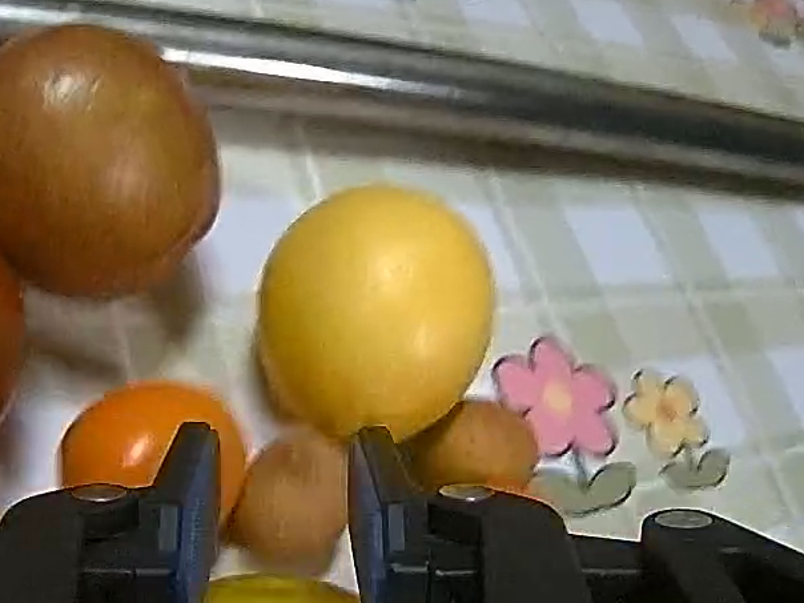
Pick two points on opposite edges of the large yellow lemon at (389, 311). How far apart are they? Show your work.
Physical size ≈ 5.3 cm
Endpoints: (259, 309), (493, 314)
Size in the image = √((493 - 259)² + (314 - 309)²) = 234 px
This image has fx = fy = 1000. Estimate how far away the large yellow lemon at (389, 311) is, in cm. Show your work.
Depth = focal length × physical size / size in the image = 1000 × 5.3 / 234 = 22.6 cm
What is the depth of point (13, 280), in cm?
19.0
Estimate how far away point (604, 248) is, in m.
0.319
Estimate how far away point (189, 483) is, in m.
0.121
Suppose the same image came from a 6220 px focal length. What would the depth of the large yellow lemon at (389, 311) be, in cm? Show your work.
Depth = focal length × physical size / size in the image = 6220 × 5.3 / 234 = 140.9 cm
